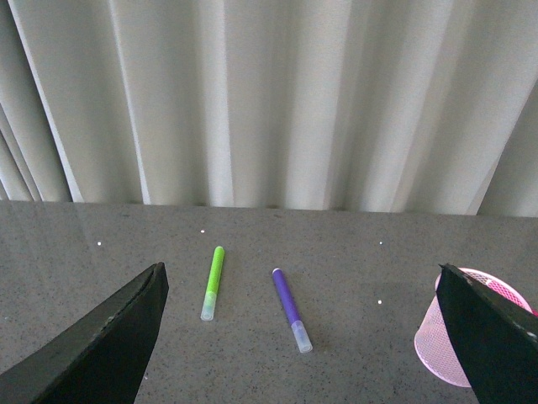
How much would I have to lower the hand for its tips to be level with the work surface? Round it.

0.28 m

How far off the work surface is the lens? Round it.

0.35 m

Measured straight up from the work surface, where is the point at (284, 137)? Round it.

0.14 m

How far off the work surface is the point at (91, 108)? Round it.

0.18 m

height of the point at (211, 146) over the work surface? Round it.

0.12 m

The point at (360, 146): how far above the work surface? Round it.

0.12 m

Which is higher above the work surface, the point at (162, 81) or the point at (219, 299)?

the point at (162, 81)

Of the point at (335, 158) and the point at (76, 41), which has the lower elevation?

the point at (335, 158)

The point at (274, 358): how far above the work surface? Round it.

0.00 m

